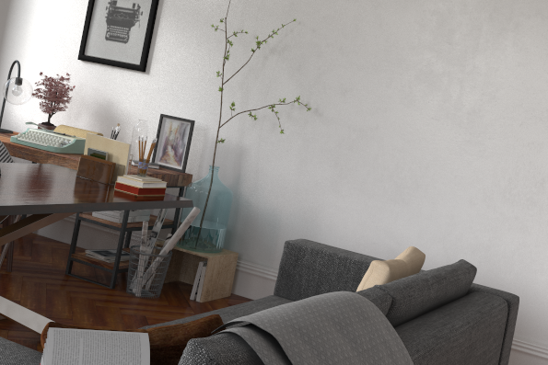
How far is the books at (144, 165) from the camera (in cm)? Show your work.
Edge pixels: (132, 166), (158, 164)
True size ≈ 17.8 cm
Apparent size = √((158 − 132)² + (166 − 164)²) = 26 px
Focal length ≈ 820 px
Distance = focal length × true size ÷ apparent size = 820 × 17.8 ÷ 26 = 561.4 cm
